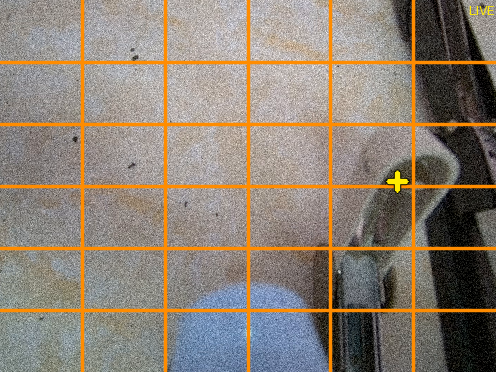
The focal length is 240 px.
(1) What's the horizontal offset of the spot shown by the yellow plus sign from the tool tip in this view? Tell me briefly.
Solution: Looks like 0.048 meters to the right.
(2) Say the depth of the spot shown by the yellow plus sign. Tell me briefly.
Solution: Around 0.071 meters.
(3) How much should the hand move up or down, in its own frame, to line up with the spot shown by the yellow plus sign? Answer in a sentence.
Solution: The spot shown by the yellow plus sign is 0.054 meters up.
